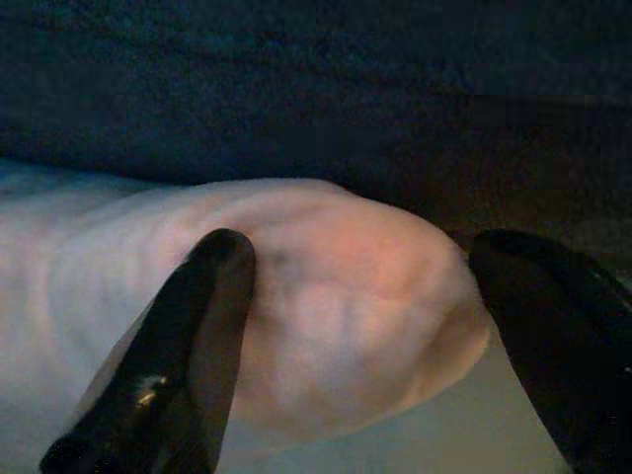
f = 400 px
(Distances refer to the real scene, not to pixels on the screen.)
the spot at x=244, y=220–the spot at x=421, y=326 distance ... 4.8 centimetres
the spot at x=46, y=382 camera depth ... 12.0 centimetres
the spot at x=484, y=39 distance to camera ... 6.5 centimetres
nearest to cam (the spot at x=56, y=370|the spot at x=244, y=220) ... the spot at x=244, y=220
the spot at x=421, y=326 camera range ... 8.7 centimetres
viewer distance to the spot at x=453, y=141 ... 8.9 centimetres
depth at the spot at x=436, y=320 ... 9.0 centimetres
